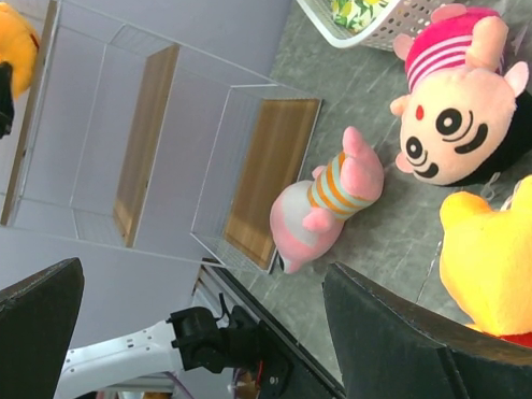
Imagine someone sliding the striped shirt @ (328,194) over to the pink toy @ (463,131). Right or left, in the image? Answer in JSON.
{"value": "right"}
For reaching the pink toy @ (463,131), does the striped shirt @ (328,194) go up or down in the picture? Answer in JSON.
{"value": "up"}
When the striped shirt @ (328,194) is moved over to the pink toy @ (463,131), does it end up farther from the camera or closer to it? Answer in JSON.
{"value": "closer"}
